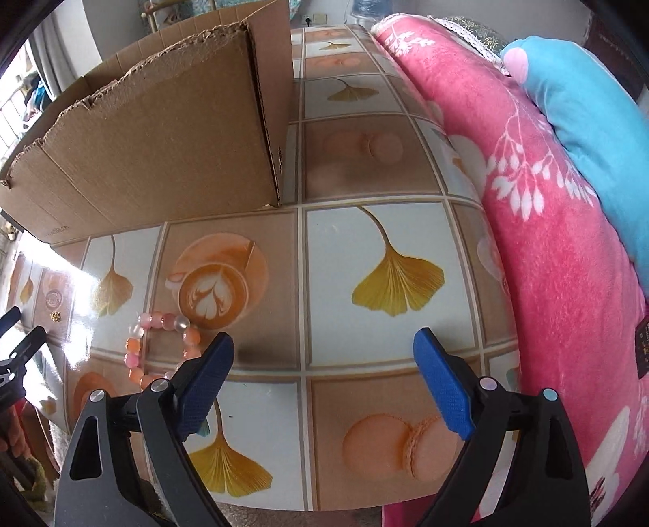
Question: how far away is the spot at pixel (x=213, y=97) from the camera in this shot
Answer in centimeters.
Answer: I'd estimate 7.5 cm.

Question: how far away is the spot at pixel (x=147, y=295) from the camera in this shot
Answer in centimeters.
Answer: I'd estimate 13.0 cm.

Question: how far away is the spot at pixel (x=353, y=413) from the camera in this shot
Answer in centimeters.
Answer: I'd estimate 10.4 cm.

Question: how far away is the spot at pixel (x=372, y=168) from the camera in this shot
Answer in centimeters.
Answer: I'd estimate 16.0 cm.

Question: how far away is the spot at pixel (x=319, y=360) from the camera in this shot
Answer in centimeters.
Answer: I'd estimate 11.6 cm.

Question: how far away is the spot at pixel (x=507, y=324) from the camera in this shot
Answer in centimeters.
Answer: I'd estimate 11.6 cm.

